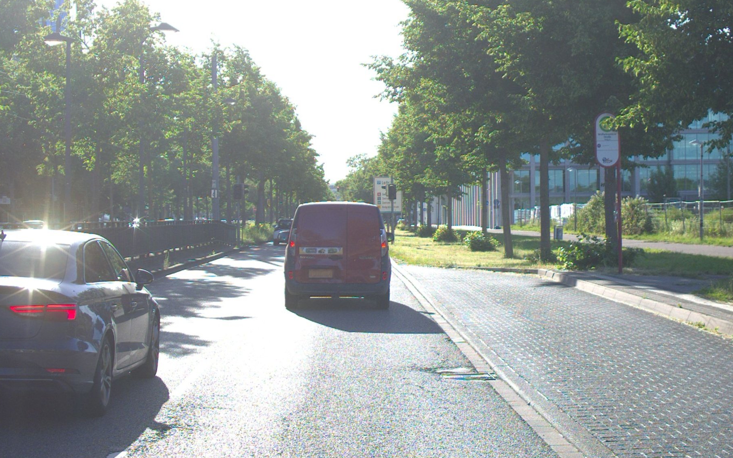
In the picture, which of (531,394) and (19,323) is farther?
(531,394)

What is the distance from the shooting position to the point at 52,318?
9265 mm

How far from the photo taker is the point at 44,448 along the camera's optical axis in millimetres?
9071

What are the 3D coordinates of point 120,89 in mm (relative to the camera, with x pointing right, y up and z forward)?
(-5579, 3136, 31433)

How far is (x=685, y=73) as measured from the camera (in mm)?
21201

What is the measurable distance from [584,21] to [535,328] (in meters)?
12.7

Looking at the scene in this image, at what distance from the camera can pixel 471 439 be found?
9732 millimetres

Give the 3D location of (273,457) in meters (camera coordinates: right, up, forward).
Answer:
(-0.59, -1.45, 8.85)

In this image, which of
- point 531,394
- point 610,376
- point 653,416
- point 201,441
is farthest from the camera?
point 610,376

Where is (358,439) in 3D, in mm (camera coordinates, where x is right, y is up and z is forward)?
(-58, -1448, 9604)

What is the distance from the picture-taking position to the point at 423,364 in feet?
48.3

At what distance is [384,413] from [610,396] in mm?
2093

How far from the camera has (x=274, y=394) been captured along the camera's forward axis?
12040 millimetres

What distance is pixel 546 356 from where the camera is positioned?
1513 cm

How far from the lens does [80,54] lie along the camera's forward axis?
87.5 ft

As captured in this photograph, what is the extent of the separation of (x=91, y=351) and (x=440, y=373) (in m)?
5.32

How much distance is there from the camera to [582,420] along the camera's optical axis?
34.1ft

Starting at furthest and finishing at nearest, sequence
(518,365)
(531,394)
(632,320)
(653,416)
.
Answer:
(632,320), (518,365), (531,394), (653,416)

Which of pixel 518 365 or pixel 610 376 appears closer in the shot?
pixel 610 376

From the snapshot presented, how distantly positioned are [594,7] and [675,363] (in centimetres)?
1692

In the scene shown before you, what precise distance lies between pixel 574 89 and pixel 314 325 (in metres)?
12.7

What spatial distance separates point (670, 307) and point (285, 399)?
391 inches

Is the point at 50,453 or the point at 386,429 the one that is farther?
the point at 386,429
